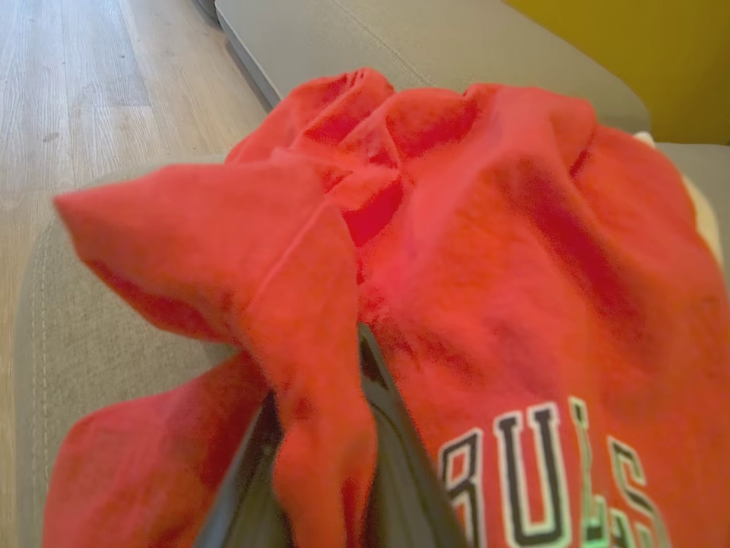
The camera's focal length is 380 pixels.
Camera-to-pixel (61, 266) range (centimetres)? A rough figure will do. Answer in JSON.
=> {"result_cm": 20}
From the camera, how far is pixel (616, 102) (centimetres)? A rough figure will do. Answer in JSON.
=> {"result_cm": 69}
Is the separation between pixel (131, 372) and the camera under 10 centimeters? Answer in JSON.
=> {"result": false}
